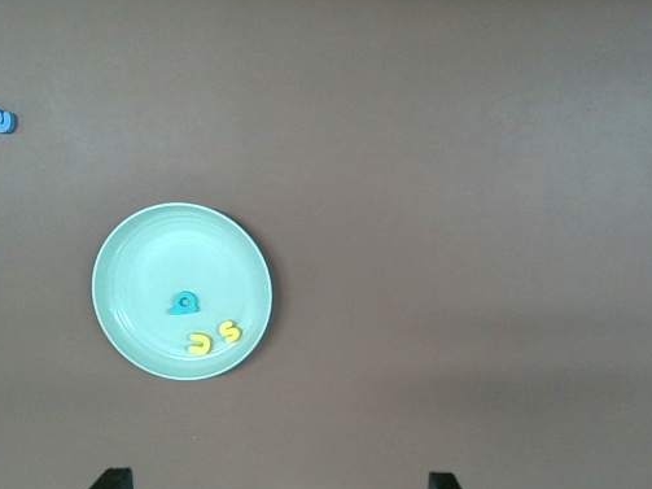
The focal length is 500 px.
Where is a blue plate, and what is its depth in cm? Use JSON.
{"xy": [180, 252], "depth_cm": 56.3}
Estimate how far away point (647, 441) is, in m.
0.613
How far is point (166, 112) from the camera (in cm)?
54.0
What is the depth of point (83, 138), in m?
0.545
